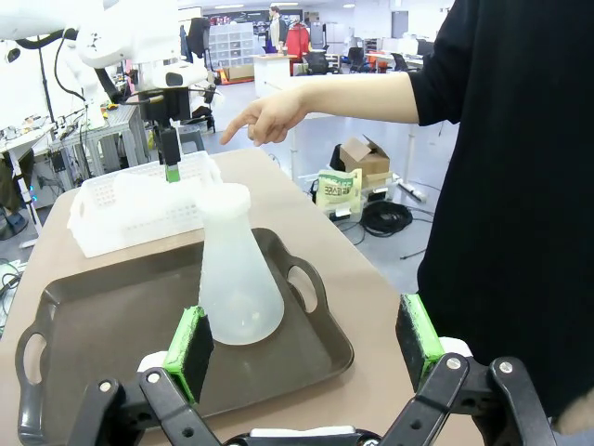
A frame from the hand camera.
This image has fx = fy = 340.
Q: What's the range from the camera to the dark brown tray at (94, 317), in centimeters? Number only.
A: 39.8
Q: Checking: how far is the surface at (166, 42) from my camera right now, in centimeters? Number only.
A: 44.3
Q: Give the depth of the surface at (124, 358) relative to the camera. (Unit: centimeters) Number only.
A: 34.6
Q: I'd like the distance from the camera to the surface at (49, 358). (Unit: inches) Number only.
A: 13.1
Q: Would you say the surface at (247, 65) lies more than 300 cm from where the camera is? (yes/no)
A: Yes.
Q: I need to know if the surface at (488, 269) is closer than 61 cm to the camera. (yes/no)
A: Yes.
